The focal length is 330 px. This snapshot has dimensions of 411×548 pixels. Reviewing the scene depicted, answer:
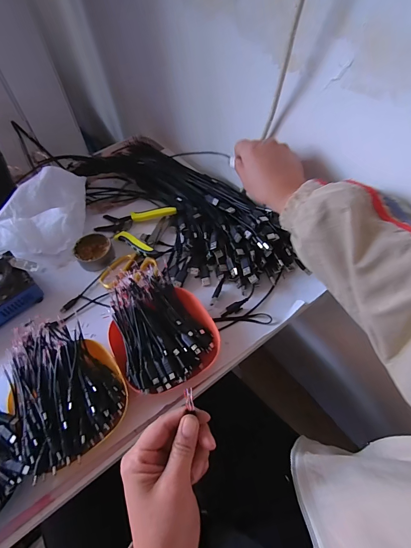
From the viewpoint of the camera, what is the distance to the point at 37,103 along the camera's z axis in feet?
2.177

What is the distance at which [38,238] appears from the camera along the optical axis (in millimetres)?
561

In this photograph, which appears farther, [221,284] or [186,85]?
[186,85]

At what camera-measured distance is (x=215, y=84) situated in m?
0.528

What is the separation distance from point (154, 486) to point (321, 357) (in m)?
0.534

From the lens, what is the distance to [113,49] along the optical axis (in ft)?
2.378

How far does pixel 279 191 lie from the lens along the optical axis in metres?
0.396

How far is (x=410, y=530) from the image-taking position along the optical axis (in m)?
0.201

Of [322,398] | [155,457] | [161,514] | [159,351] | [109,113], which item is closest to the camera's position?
[161,514]

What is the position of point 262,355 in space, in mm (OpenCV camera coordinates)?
(165, 237, 946)

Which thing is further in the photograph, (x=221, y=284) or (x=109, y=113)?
(x=109, y=113)

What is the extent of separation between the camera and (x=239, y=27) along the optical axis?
0.417 m

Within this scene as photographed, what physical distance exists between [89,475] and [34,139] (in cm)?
62.1

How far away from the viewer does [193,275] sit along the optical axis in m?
0.531

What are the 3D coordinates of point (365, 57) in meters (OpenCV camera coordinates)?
(0.152, -0.207, 0.310)

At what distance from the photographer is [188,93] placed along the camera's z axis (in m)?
0.603

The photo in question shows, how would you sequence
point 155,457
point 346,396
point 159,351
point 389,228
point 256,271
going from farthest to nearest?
point 346,396, point 256,271, point 159,351, point 389,228, point 155,457

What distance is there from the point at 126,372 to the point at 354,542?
0.285 meters

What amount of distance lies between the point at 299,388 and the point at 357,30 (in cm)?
82.8

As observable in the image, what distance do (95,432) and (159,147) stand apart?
23.06 inches

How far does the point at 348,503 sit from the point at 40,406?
0.331 metres

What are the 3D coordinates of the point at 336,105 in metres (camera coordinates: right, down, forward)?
(0.146, -0.188, 0.363)

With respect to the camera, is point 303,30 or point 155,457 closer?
point 155,457
